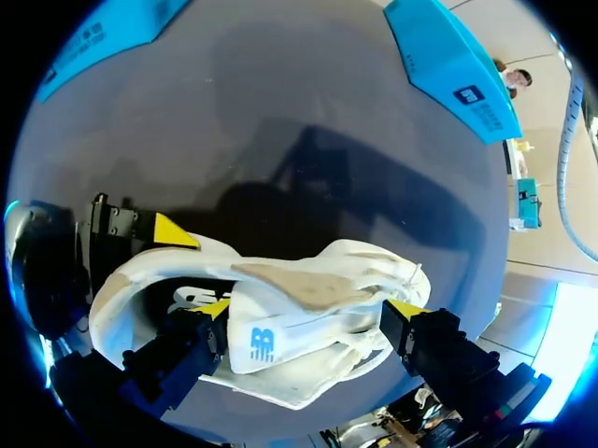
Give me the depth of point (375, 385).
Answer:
9.8 inches
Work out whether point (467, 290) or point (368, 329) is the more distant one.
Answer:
Point (467, 290)
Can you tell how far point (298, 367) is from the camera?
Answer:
3.8 inches
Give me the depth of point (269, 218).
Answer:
7.0 inches
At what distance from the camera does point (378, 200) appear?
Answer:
8.6 inches
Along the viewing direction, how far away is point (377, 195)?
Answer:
8.6 inches
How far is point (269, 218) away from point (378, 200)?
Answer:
5.0 inches
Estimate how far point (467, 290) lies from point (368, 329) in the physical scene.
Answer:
15.4 inches
